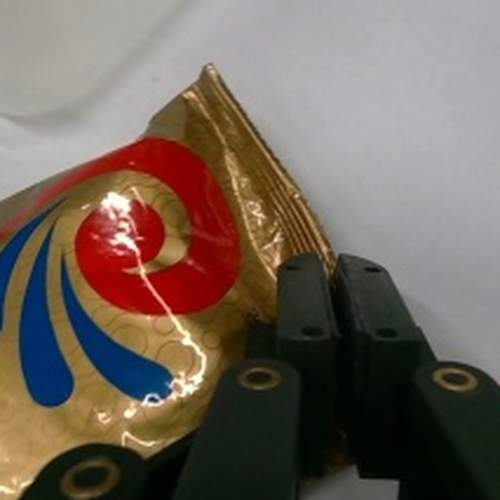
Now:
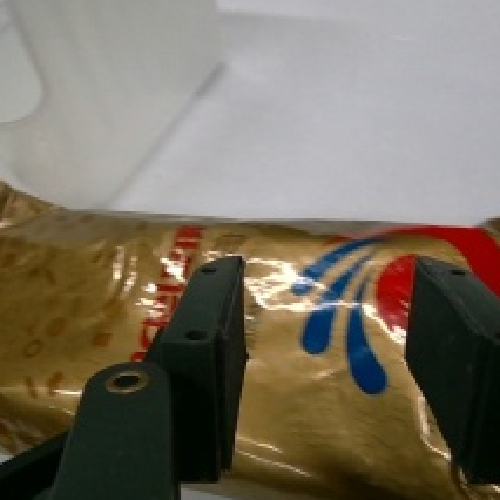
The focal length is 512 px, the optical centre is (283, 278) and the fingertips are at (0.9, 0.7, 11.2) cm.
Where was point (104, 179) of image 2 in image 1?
[77, 77]
